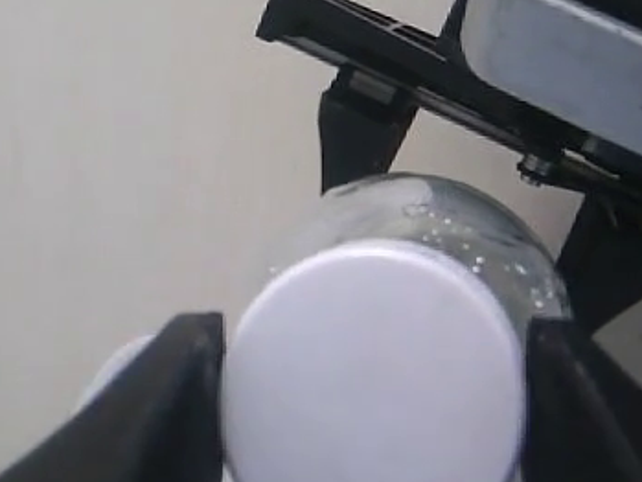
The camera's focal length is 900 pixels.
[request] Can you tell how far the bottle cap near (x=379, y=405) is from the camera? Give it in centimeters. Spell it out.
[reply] eleven centimetres
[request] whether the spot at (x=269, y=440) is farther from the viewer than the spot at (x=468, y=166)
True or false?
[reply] false
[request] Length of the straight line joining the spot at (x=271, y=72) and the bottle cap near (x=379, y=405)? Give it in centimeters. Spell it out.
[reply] twenty-seven centimetres
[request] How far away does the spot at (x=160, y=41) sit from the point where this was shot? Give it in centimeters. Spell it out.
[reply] thirty-eight centimetres
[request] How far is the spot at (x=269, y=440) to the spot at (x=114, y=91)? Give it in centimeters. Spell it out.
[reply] twenty-nine centimetres
